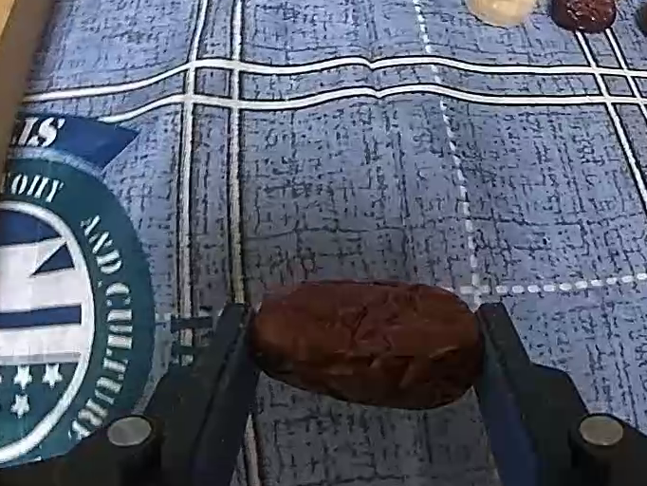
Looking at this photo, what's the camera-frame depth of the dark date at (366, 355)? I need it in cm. 10.1 centimeters
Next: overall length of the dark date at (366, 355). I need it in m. 0.044 meters
